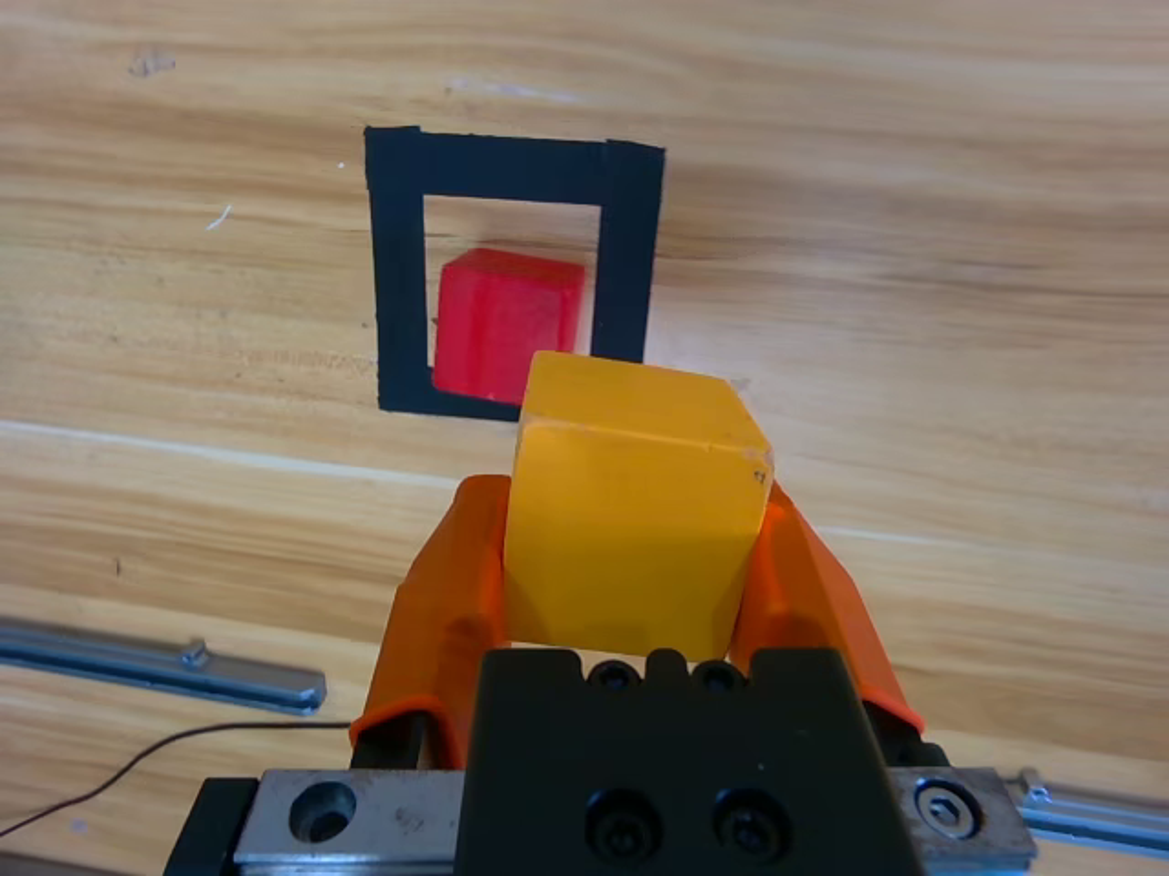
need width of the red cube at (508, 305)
4 cm
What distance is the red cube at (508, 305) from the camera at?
22 cm
